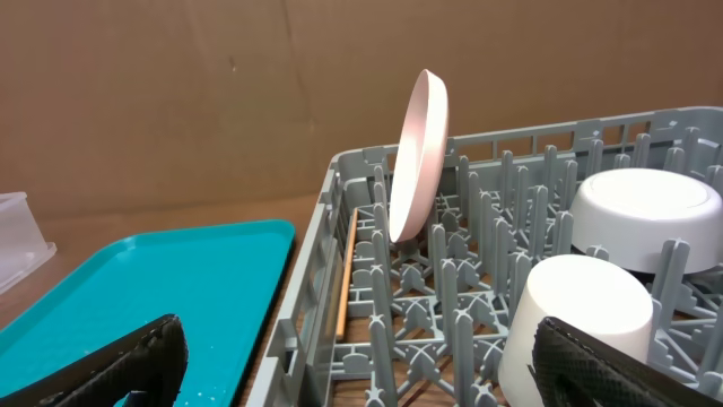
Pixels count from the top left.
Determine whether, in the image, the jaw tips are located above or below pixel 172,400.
Above.
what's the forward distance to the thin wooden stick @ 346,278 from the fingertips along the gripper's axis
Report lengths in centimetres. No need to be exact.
24
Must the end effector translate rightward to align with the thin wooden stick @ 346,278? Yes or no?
No.
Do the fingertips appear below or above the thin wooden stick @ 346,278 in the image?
Below.
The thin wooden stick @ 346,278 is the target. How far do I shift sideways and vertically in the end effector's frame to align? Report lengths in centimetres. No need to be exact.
1 left, 16 down
